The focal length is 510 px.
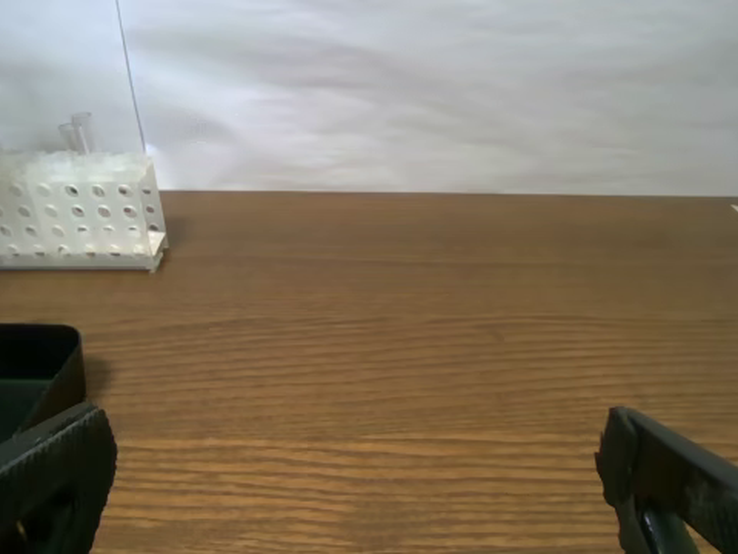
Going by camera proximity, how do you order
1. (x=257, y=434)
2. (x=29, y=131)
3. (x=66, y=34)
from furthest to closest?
(x=29, y=131) > (x=66, y=34) > (x=257, y=434)

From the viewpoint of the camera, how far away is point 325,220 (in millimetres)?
558

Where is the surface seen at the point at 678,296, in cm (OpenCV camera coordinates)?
(27.9, 1.7, 45.9)

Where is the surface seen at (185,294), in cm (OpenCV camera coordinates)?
(-15.8, 1.5, 42.7)

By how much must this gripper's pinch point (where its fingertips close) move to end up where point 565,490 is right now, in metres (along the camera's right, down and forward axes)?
(0.113, 0.088, 0.185)

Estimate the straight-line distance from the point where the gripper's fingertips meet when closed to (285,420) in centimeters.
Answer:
23.0

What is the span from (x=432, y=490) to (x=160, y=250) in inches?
12.98

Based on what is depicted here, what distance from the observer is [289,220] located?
0.55 metres

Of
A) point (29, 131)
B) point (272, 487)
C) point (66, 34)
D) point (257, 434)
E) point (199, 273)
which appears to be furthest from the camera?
point (29, 131)

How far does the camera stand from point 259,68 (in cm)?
55.2

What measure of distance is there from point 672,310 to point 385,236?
0.893ft

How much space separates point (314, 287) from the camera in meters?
0.45

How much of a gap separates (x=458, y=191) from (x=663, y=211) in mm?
245

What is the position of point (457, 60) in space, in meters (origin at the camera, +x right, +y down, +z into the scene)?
(0.097, -0.237, 0.556)

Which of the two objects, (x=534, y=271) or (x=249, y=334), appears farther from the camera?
(x=534, y=271)

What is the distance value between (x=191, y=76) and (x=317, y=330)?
1.132 ft

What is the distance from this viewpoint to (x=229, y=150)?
597 mm

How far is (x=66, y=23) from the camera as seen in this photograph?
0.52m

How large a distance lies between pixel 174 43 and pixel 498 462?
51.7 centimetres

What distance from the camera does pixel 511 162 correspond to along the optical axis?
0.62m

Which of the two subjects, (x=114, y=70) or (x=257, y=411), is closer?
(x=257, y=411)

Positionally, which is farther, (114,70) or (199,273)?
(114,70)

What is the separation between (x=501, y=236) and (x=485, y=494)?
322 millimetres

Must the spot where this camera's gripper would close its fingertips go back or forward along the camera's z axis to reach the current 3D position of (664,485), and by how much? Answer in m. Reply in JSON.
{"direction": "back", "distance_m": 0.021}

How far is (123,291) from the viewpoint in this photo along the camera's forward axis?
428 mm

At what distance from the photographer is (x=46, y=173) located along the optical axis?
0.41m

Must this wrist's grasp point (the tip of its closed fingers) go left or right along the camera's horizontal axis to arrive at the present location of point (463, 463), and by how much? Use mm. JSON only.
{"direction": "right", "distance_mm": 58}
